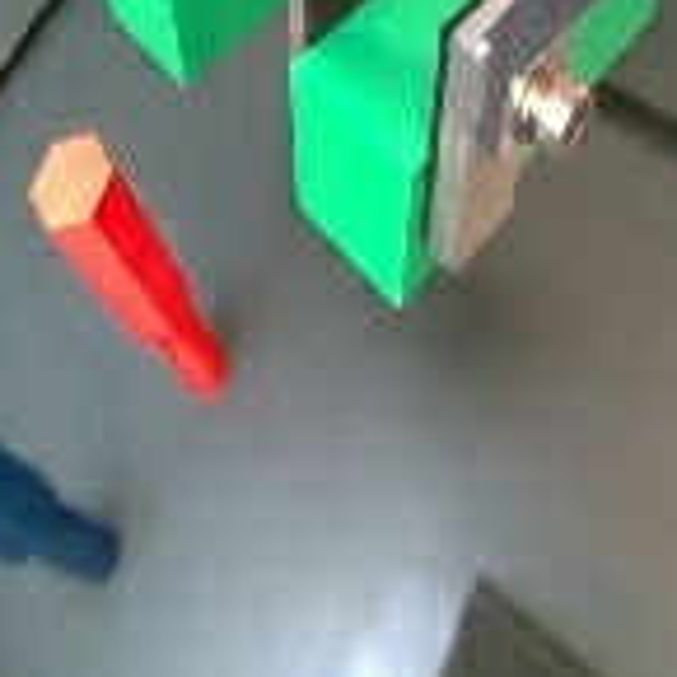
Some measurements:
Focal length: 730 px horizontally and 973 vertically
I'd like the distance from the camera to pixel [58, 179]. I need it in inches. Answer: 7 inches
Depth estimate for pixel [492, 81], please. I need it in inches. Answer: 4 inches
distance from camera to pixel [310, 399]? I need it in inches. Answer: 10 inches
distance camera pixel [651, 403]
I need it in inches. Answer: 10 inches
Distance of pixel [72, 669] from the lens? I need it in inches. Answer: 10 inches
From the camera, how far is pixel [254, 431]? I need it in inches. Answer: 10 inches
